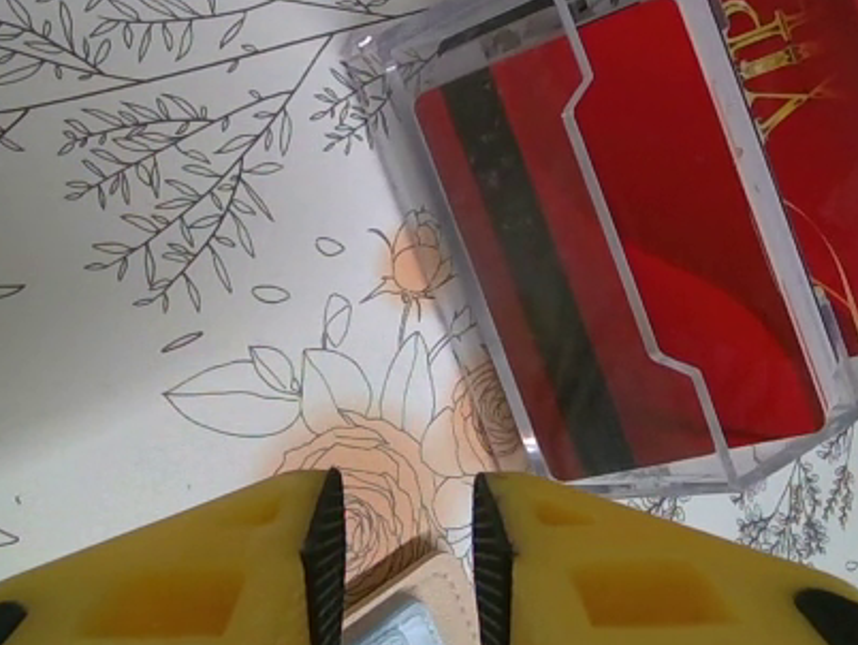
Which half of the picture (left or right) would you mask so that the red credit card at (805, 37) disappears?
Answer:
right
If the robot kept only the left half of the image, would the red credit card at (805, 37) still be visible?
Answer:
no
